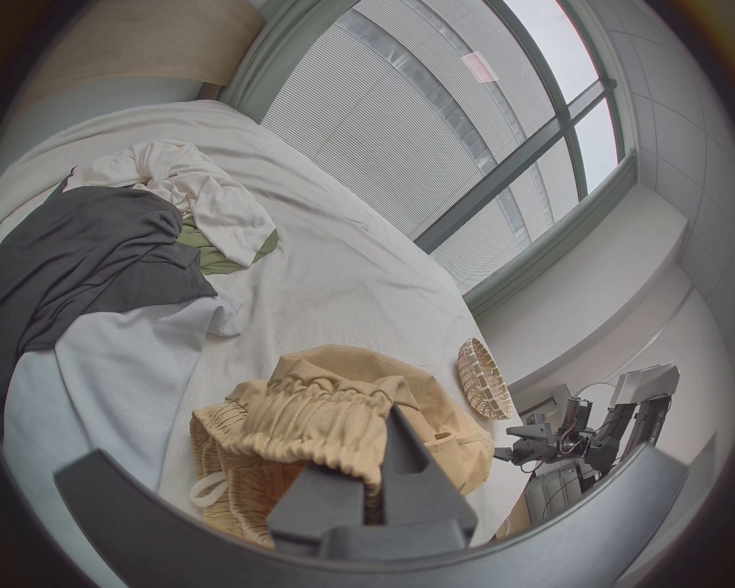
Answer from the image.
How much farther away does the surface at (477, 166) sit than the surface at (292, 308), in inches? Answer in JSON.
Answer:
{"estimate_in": 32.7}
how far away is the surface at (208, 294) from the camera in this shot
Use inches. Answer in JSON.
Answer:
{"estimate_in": 6.9}
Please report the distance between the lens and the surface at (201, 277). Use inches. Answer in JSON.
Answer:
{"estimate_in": 7.6}
